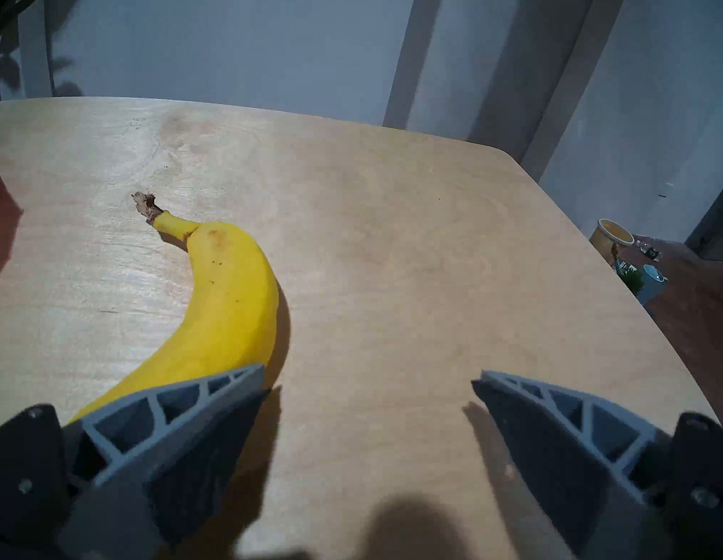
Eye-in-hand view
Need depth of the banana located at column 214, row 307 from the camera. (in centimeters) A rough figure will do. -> 12 cm.
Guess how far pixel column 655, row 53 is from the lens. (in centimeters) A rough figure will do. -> Estimated at 115 cm.
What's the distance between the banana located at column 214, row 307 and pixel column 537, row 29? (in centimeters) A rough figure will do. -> Estimated: 174 cm.
